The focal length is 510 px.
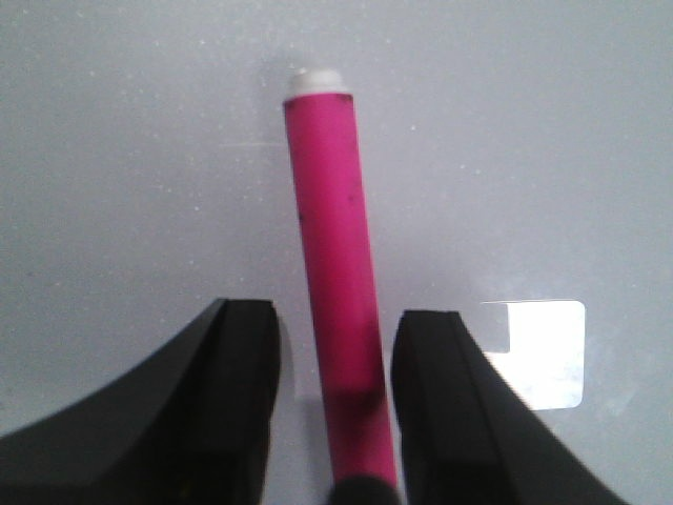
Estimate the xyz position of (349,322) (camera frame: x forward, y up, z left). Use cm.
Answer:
(11.4, -2.1, -0.3)

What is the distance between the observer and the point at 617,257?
132 mm

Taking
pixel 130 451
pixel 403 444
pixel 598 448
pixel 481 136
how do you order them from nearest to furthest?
pixel 130 451 → pixel 403 444 → pixel 481 136 → pixel 598 448

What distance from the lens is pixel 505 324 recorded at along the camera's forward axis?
0.130m

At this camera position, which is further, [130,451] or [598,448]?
[598,448]

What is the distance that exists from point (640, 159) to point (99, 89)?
12.8cm

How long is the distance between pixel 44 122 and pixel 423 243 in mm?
89

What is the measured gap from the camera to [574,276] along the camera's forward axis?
131 mm

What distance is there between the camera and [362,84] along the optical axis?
0.385ft

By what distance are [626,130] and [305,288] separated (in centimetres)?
8.6

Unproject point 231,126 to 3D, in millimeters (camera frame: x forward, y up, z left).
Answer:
(116, 23, 24)

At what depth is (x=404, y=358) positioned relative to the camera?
107 millimetres

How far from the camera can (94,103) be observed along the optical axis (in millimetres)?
113

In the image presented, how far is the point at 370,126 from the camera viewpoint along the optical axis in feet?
0.389

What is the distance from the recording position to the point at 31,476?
0.194ft

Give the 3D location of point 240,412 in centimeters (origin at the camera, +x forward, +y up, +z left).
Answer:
(8.2, -2.9, 1.5)

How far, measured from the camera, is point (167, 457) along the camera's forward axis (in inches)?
2.89

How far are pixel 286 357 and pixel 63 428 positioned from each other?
6.4 cm

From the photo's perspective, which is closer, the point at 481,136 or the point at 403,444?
the point at 403,444

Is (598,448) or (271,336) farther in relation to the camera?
(598,448)

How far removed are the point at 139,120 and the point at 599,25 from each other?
10.7 cm

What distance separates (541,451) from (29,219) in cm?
11.1

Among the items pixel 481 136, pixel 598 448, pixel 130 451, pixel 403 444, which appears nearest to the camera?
pixel 130 451
